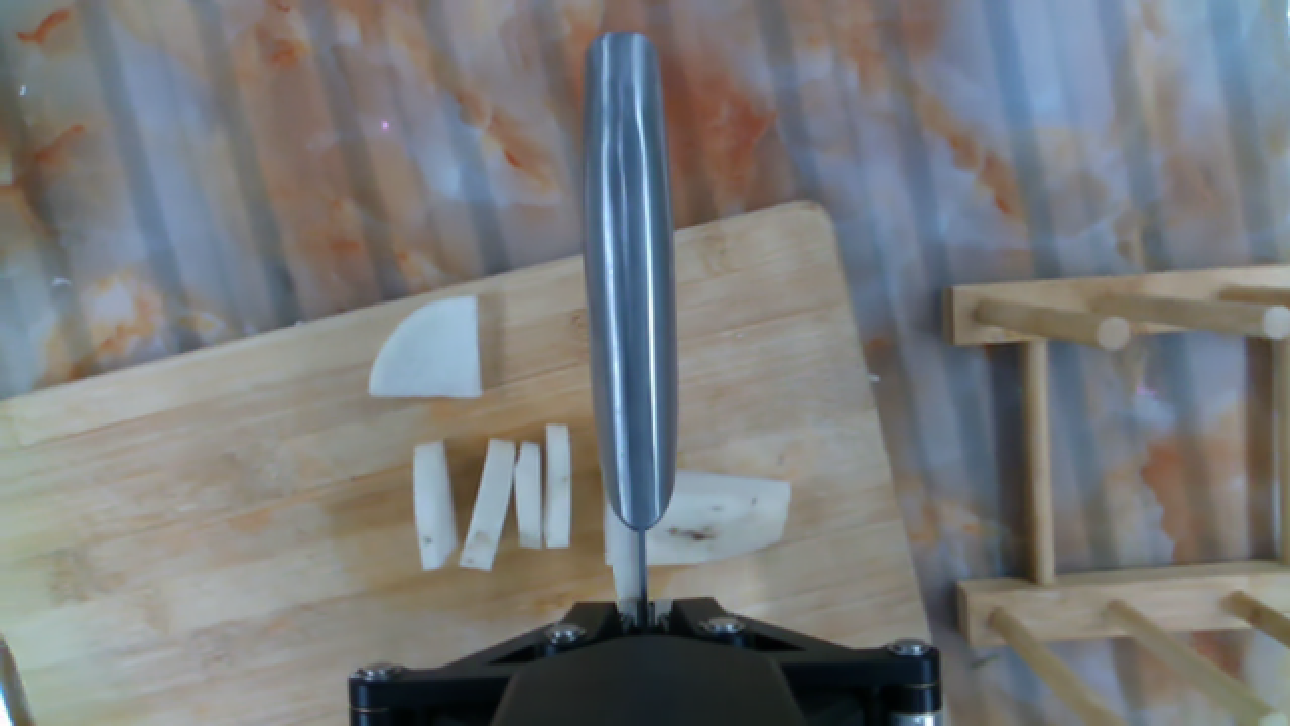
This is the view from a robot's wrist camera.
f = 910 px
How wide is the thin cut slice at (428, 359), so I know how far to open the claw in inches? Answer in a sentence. Side to side, the width of the thin cut slice at (428, 359) is about 1.3 inches.
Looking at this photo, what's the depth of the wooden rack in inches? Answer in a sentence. From the viewpoint of this photo, the wooden rack is 13.4 inches away.
